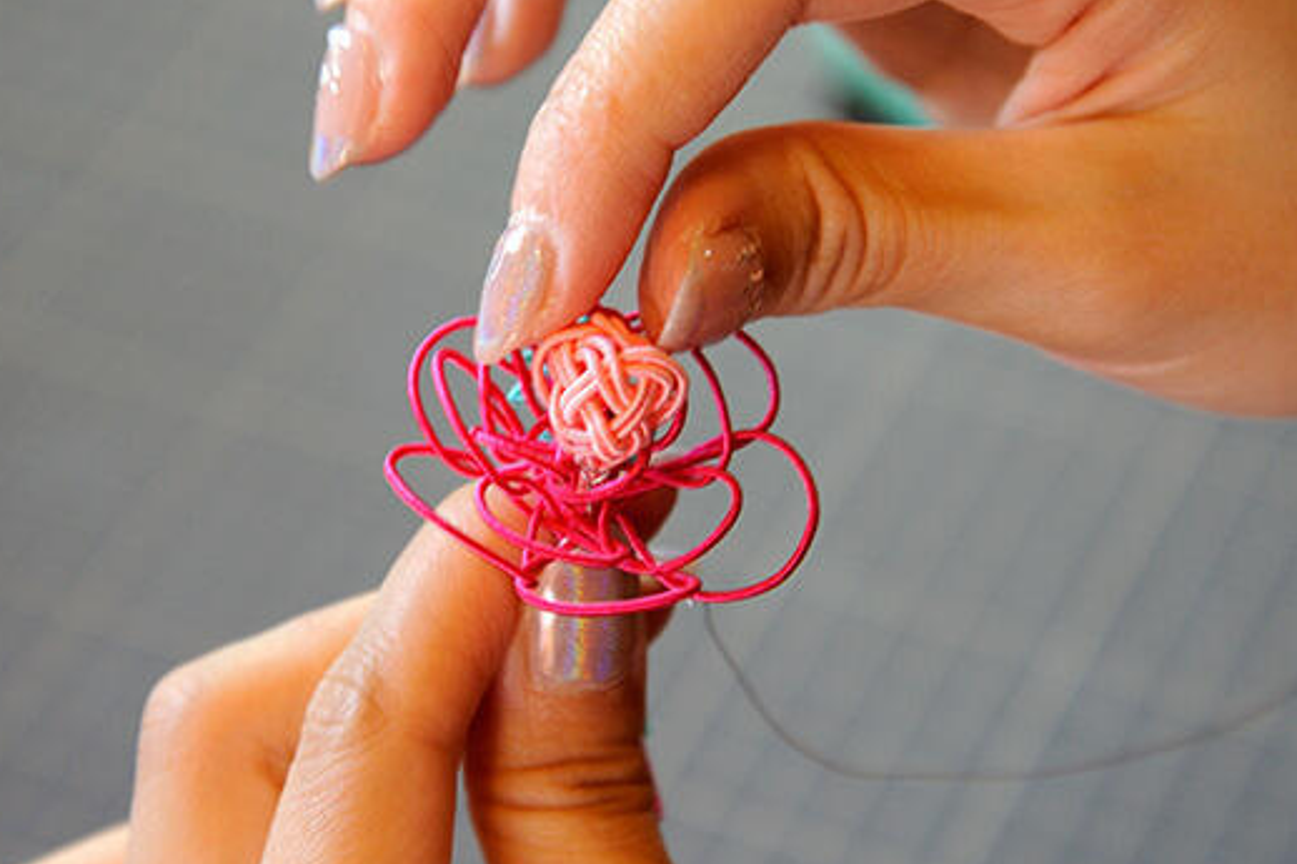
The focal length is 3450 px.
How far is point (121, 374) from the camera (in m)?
0.610
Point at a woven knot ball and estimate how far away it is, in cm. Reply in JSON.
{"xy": [607, 391], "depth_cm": 38.4}
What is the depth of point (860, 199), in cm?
39.8
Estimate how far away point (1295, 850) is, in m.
0.539
